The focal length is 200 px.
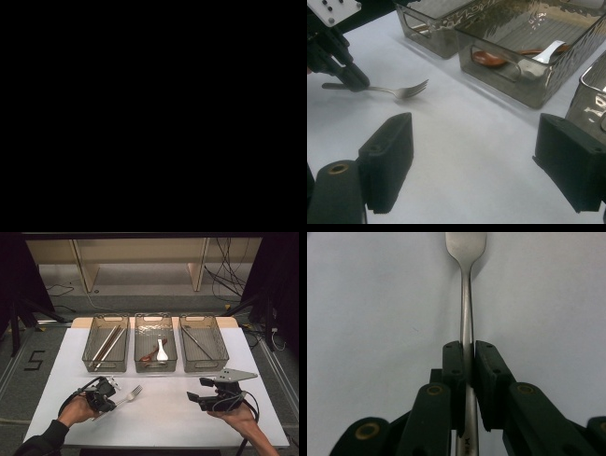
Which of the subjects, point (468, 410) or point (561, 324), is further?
point (561, 324)

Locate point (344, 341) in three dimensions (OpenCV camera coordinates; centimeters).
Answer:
(-7.0, -0.1, 12.4)

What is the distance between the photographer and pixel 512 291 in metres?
0.128

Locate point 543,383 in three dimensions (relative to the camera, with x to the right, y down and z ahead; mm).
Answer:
(54, 25, 129)

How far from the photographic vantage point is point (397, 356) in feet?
0.412

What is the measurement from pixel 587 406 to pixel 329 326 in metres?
0.170

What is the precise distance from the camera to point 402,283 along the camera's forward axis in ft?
0.412

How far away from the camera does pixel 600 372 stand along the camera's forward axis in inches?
5.15

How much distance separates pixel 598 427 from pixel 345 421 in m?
0.130

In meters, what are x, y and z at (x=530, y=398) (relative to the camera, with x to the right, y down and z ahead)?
(0.023, 0.017, 0.065)

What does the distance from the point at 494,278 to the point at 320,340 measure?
0.380ft

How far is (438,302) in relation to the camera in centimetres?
12.6

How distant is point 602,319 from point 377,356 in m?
0.144

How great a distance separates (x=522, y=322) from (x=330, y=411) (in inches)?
5.22

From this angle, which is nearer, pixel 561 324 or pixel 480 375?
pixel 480 375

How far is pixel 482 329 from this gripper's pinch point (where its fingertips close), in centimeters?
2.4

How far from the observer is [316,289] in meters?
0.124

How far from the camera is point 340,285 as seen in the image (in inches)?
4.89

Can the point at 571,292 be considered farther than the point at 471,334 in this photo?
Yes

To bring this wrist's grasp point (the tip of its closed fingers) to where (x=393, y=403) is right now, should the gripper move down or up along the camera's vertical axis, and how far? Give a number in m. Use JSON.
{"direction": "down", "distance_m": 0.029}

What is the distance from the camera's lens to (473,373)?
3.68 inches

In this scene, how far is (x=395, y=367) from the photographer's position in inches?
4.94

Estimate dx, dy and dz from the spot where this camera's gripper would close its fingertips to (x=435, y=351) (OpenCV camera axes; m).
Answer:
(-0.020, -0.003, 0.013)

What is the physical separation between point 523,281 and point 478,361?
0.229 feet

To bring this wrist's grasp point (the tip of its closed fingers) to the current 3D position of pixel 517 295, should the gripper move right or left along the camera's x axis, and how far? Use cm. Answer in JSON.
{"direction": "right", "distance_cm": 3.2}
